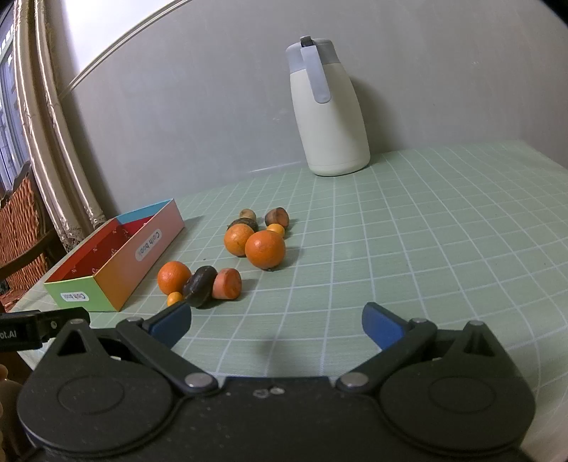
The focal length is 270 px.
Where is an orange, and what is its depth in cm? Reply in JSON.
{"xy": [265, 249], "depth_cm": 26.2}
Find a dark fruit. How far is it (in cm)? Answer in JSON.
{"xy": [198, 289], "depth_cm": 23.8}
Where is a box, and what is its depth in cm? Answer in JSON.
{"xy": [97, 278], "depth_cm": 26.1}
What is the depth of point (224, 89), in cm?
56.1
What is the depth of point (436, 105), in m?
0.461
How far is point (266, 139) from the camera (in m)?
0.608
